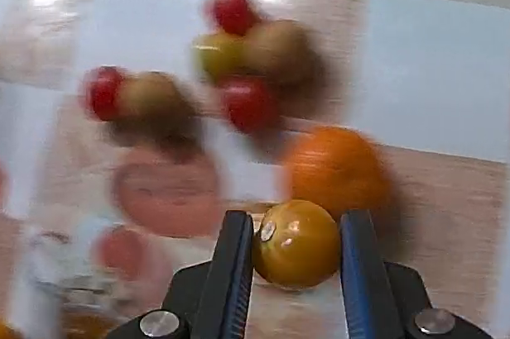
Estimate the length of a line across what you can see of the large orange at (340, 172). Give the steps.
Physical size ≈ 3.4 cm
Edge pixels: (282, 172), (388, 172)
Size in the image = 388 - 282 = 106 px
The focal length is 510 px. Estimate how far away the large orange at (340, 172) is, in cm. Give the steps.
Depth = focal length · physical size / size in the image = 510 · 3.4 / 106 = 16.4 cm
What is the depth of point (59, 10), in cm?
24.4
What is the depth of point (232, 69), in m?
0.195
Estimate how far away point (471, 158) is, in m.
0.179
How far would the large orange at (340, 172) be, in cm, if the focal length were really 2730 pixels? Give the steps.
Depth = focal length · physical size / size in the image = 2730 · 3.4 / 106 = 87.6 cm
